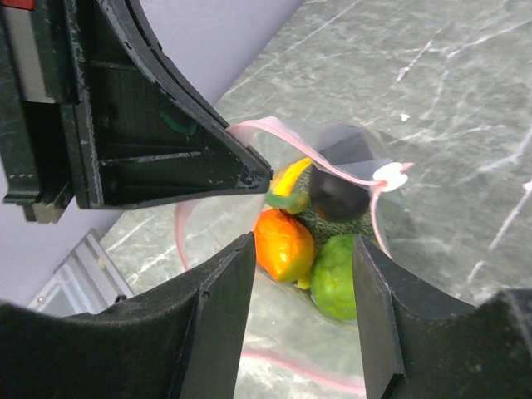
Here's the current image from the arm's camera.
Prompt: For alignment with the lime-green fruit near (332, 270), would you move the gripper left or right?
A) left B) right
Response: B)

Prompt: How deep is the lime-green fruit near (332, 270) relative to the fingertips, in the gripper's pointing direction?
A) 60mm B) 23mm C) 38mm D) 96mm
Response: A)

